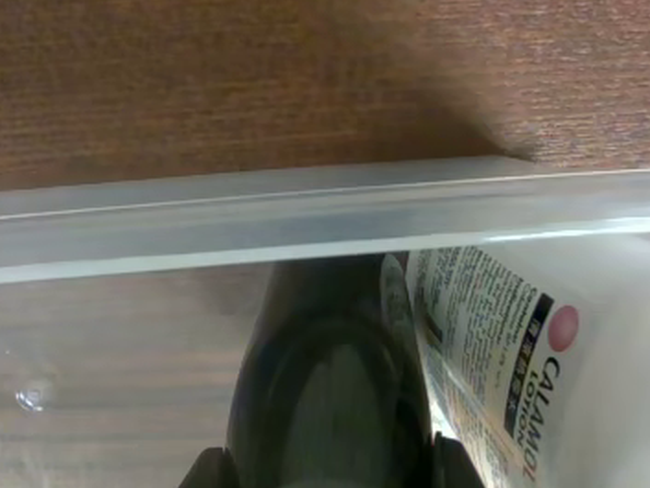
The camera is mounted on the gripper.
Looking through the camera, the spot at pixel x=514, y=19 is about 0.155 m away.
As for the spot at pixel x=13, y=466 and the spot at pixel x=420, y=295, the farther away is the spot at pixel x=13, y=466.
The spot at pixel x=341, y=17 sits 0.152 m from the camera.
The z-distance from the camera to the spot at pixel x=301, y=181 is 0.159 m.
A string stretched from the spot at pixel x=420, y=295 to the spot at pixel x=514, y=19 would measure 0.075 m.
